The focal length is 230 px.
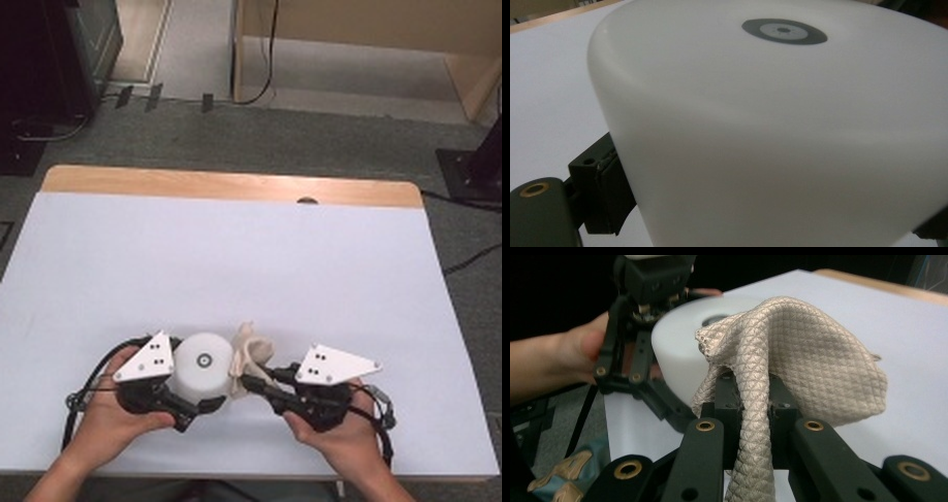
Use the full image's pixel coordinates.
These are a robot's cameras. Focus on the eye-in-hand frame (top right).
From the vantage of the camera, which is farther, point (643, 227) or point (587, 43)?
point (587, 43)

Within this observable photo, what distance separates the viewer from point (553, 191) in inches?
2.58

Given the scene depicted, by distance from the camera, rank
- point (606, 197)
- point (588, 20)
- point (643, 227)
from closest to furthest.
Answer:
point (606, 197) → point (643, 227) → point (588, 20)

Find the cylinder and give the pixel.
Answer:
(768, 128)

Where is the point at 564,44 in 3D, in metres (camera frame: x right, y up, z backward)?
(-0.222, 0.107, -0.299)

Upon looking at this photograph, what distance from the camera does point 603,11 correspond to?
0.407 meters

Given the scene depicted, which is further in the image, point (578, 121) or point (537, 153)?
point (578, 121)

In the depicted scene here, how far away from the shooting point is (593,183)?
7.0 centimetres

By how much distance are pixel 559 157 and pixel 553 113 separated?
2.27 inches

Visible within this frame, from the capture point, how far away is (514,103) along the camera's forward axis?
0.207 meters

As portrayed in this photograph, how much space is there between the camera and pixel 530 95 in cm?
21.7

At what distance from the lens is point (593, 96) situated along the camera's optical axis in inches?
8.83

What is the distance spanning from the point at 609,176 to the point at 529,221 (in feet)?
0.070

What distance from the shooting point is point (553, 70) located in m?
0.252

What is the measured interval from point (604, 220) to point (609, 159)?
0.070ft

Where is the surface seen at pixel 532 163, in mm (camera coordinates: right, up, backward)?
(-143, -29, -161)

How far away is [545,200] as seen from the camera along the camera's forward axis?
62 mm
